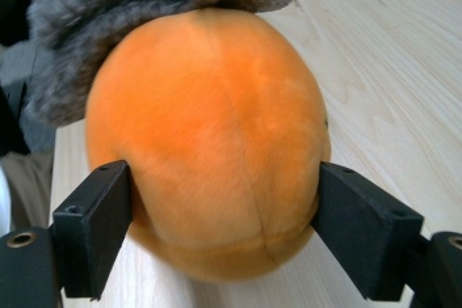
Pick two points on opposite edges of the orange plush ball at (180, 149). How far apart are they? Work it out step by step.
True size ~ 8.5 cm
Edge pixels: (90, 161), (326, 130)
Size in the image = sqrt((326 - 90)**2 + (161 - 130)**2) = 238 px
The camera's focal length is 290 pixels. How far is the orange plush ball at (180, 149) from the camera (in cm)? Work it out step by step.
Depth = focal length * true size / size in the image = 290 * 8.5 / 238 = 10.4 cm
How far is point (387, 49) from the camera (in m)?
0.259
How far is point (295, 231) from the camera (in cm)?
9.1
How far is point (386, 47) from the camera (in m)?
0.260
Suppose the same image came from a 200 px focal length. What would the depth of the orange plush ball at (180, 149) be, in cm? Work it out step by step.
Depth = focal length * true size / size in the image = 200 * 8.5 / 238 = 7.1 cm
